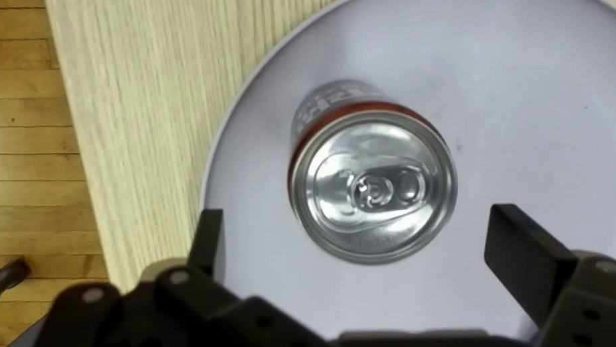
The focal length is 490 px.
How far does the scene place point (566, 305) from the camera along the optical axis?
9.8 cm

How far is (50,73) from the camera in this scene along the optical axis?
95.0 cm

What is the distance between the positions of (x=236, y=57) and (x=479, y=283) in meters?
0.189

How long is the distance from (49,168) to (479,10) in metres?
1.003

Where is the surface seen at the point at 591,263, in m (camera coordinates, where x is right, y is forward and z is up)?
(0.066, 0.122, -0.021)

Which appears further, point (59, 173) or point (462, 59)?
point (59, 173)

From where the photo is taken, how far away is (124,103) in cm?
25.7

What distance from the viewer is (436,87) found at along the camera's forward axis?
0.854 feet

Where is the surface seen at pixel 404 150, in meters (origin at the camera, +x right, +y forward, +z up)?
(0.031, 0.162, 0.008)

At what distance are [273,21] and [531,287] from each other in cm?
17.4

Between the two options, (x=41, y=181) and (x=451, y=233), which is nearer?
(x=451, y=233)

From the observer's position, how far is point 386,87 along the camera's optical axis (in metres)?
0.258

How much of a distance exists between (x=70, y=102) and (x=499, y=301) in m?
0.270

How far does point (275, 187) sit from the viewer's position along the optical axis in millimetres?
270

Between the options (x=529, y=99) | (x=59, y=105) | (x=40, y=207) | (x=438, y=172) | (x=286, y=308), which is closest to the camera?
(x=438, y=172)

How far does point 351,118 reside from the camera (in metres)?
0.160

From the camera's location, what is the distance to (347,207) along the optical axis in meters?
0.166

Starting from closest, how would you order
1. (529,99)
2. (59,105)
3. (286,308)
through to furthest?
(529,99) → (286,308) → (59,105)

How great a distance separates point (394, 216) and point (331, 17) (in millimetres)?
117

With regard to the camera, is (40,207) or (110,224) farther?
(40,207)

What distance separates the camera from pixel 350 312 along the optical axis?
29.6cm

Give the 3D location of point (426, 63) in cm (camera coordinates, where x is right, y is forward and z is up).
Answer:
(6.0, 25.7, 5.6)

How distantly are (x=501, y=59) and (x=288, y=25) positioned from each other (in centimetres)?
11.0
